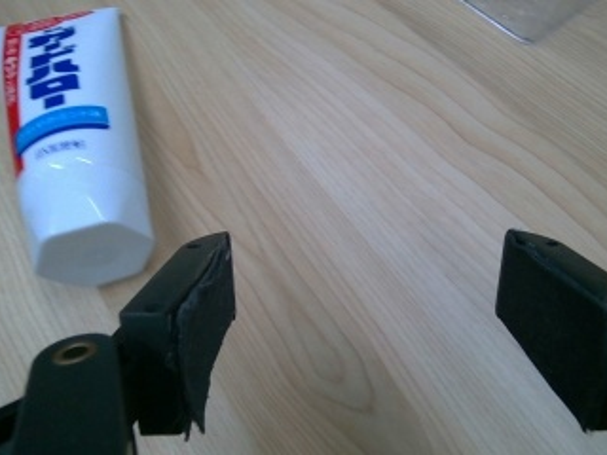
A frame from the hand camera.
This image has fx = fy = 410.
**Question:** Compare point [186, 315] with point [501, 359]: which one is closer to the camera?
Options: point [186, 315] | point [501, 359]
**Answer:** point [186, 315]

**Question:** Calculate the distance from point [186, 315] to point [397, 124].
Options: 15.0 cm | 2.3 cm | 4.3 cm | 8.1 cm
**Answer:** 15.0 cm

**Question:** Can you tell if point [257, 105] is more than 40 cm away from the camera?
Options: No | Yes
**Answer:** No

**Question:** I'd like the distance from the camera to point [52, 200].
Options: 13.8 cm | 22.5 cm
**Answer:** 13.8 cm

